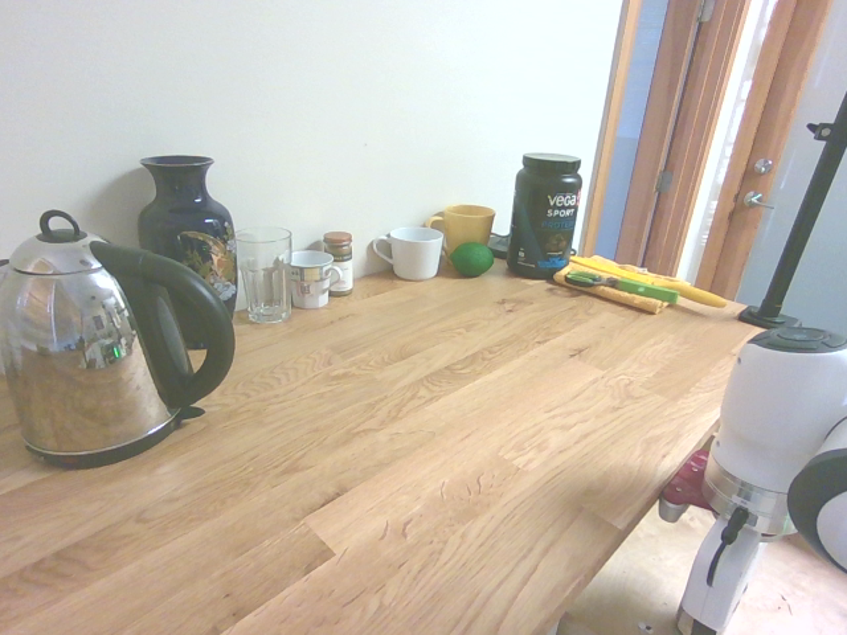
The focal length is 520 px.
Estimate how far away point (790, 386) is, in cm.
40.7
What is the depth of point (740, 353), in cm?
44.9
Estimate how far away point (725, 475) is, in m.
0.462
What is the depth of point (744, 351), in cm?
44.4
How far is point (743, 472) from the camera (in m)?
0.449
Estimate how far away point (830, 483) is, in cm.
34.0
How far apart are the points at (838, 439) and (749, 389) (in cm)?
6.7
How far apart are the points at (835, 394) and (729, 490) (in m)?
0.120
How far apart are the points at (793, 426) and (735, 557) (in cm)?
12.1
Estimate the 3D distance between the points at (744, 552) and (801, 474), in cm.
8.1
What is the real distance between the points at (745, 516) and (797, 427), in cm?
9.7
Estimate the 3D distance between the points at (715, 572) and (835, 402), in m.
0.166
